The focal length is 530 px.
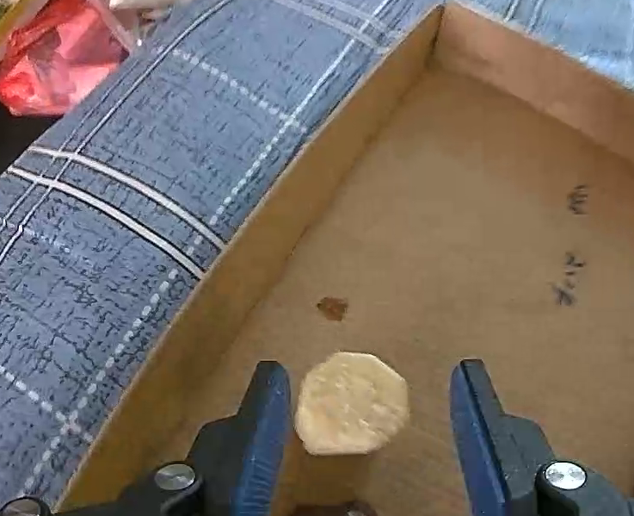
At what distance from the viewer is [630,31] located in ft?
1.019

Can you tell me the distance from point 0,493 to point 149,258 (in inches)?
3.86

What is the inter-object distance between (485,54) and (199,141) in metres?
0.150

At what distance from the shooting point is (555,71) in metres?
0.236

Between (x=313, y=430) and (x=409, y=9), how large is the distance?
235mm

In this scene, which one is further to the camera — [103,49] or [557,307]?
[103,49]

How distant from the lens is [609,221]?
224 millimetres

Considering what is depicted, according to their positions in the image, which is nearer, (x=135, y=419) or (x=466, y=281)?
(x=135, y=419)

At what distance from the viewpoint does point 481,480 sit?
0.277 ft

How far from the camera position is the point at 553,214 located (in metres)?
0.222

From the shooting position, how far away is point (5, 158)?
0.585 metres

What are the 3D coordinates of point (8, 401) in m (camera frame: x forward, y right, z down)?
(0.148, -0.102, 0.047)

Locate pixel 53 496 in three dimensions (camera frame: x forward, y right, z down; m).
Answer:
(0.140, -0.084, 0.075)

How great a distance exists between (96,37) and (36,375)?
1.770 ft

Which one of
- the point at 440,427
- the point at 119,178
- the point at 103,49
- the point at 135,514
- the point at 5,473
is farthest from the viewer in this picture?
the point at 103,49

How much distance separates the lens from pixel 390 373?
0.151m

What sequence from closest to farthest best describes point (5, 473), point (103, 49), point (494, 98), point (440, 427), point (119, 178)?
point (5, 473) < point (440, 427) < point (119, 178) < point (494, 98) < point (103, 49)

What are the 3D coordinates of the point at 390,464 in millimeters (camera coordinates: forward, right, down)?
(168, 23, 69)

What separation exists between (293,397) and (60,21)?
1.988 feet

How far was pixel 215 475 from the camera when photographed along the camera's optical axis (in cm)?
8.2

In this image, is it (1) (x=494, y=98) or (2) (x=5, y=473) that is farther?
(1) (x=494, y=98)

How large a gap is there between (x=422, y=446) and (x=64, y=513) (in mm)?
126

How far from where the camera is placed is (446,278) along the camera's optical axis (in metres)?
0.203
